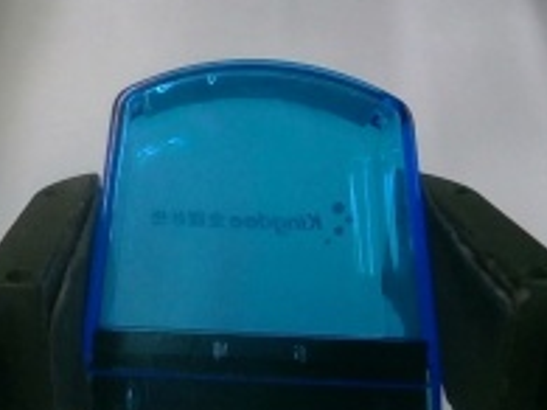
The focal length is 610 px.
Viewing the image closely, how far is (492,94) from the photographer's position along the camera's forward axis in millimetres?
245

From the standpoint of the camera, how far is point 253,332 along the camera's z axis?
7.8 cm

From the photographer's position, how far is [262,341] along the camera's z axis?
0.077 metres

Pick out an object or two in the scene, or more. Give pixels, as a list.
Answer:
- clear blue plastic box (265, 254)

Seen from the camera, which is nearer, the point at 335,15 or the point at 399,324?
the point at 399,324

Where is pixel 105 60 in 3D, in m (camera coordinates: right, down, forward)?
(-0.065, -0.056, 0.227)

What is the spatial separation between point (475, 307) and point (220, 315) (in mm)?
31

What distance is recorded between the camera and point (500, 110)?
0.790 ft

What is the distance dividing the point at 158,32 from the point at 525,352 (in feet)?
0.656

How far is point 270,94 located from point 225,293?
1.14 inches

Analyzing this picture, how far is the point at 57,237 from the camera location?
7.3 cm

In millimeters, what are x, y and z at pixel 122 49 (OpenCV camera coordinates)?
(-59, -61, 231)

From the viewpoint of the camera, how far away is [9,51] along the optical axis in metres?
0.222

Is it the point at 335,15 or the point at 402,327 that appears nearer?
the point at 402,327

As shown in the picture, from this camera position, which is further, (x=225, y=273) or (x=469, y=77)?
(x=469, y=77)

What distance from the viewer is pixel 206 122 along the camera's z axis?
85 mm

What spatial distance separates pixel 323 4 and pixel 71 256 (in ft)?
0.692

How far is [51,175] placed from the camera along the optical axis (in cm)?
19.9
